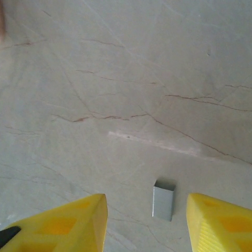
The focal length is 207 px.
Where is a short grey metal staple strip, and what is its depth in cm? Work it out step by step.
Pixel: (163, 201)
Opposite edges: (153, 199), (174, 201)
Span in the image = sqrt((174 - 153)^2 + (201 - 199)^2) = 21 px
Physical span: about 1.4 cm
Depth = focal length * physical span / span in the image = 207 * 1.4 / 21 = 13.8 cm
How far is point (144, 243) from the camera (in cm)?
15.8
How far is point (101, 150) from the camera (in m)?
0.134
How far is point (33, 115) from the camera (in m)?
0.144
